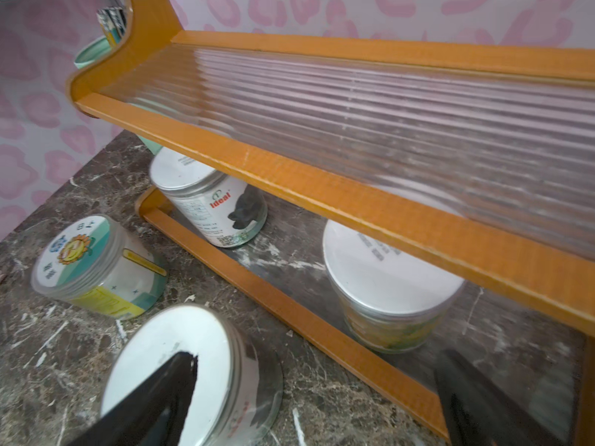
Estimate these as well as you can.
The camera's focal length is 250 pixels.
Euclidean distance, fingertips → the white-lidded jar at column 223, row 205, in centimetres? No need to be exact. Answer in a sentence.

Right now, the white-lidded jar at column 223, row 205 is 19 centimetres from the gripper tips.

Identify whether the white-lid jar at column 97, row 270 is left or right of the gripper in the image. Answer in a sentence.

Relative to the gripper, the white-lid jar at column 97, row 270 is on the left.

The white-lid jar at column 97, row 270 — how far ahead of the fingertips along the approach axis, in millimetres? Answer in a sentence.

Measured along the approach axis, the fingertips are short of the white-lid jar at column 97, row 270 by 129 millimetres.

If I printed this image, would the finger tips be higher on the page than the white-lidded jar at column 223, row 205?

No.

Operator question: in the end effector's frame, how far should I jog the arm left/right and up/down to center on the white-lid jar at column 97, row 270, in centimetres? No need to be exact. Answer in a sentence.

Aligning the claw with the white-lid jar at column 97, row 270 in gripper coordinates takes 20 centimetres to the left and 5 centimetres down.

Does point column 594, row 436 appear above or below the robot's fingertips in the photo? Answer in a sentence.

Point column 594, row 436 appears below the robot's fingertips in the photo.

